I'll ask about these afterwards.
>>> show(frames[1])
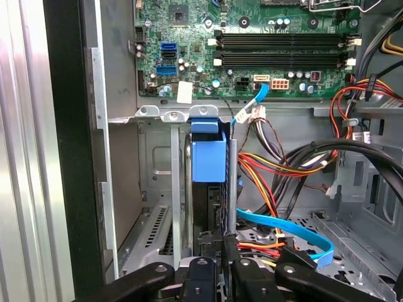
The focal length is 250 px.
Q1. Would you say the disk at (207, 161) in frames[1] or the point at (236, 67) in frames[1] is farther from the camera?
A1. the point at (236, 67) in frames[1]

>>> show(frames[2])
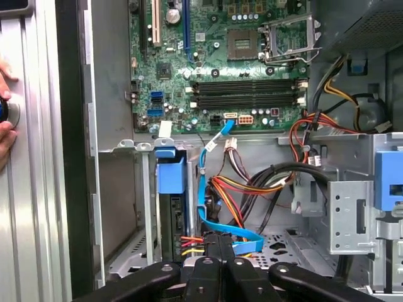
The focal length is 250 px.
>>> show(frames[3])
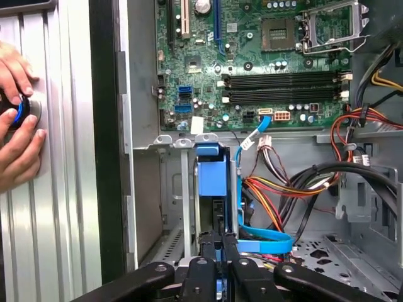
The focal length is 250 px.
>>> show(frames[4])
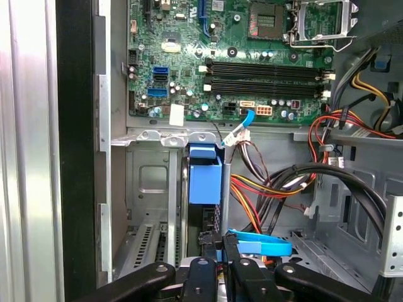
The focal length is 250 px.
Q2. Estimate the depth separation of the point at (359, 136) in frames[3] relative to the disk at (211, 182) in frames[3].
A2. 0.088 metres

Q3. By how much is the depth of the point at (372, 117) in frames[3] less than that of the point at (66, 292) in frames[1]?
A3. 0.088 metres

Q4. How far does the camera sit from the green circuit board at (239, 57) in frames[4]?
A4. 0.297 metres

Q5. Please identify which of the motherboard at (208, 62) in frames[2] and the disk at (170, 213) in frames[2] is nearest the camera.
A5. the disk

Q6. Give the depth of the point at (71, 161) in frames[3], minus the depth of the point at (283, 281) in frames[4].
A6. 0.276 metres

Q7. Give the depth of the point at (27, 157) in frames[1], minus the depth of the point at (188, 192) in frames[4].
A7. 0.156 metres

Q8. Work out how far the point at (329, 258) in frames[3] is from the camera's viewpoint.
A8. 0.280 metres

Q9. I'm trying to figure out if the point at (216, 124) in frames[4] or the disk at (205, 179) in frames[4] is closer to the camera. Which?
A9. the disk at (205, 179) in frames[4]

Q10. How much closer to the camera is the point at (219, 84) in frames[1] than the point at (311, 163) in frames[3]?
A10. 0.050 metres

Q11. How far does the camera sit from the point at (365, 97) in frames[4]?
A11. 0.323 metres

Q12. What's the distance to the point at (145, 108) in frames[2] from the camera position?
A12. 0.360 metres

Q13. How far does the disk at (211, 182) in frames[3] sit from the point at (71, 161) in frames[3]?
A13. 0.279 metres

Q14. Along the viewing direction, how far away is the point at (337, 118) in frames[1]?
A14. 0.292 metres

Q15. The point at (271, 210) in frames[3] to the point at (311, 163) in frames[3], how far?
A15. 0.103 metres

